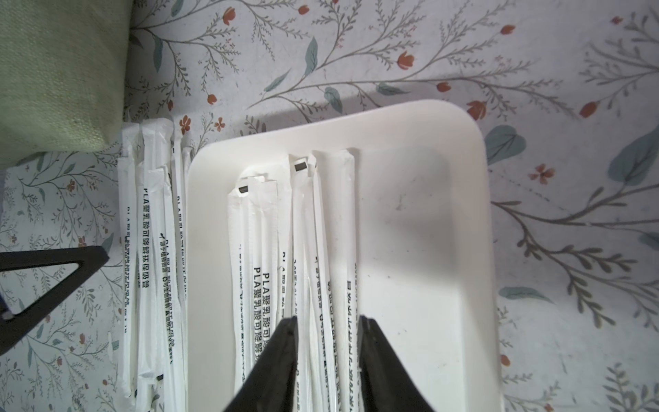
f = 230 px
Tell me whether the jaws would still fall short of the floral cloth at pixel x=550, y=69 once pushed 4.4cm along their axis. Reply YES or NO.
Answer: YES
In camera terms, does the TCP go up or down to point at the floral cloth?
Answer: Up
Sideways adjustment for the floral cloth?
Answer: Right 12.6cm
